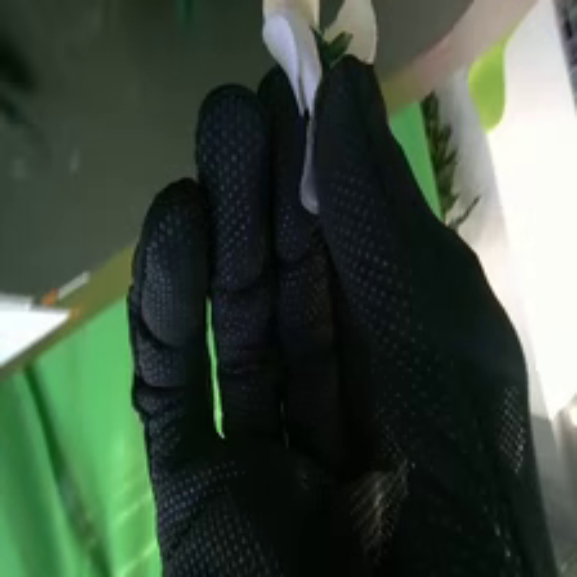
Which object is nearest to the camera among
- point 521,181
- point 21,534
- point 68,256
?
point 68,256

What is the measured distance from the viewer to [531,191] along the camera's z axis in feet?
7.05

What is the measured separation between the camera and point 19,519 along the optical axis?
1024 mm

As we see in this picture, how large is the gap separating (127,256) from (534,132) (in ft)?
9.19

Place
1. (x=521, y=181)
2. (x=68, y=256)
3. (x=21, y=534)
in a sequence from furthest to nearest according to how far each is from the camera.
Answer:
(x=521, y=181), (x=21, y=534), (x=68, y=256)

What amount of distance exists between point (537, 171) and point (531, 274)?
43.7 centimetres

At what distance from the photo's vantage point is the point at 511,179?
6.968 feet

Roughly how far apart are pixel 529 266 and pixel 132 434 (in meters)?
2.63

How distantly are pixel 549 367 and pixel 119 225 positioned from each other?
2.87 meters

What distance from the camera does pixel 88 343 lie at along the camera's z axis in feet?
3.63

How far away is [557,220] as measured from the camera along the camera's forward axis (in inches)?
85.90

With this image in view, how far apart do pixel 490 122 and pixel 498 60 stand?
0.25 metres

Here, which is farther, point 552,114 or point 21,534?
point 552,114

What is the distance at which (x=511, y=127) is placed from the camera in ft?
6.97

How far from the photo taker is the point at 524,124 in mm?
2144

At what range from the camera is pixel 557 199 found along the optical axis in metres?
2.19

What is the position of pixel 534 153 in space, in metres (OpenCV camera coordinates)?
(1.820, -0.561, 2.158)

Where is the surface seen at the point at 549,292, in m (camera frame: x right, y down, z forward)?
(1.939, 0.025, 2.163)

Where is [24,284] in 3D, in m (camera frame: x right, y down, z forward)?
(-0.201, -0.001, 0.218)

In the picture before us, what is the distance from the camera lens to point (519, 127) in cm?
213.6

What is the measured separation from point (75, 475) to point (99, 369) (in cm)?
22.9

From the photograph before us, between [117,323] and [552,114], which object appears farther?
[552,114]
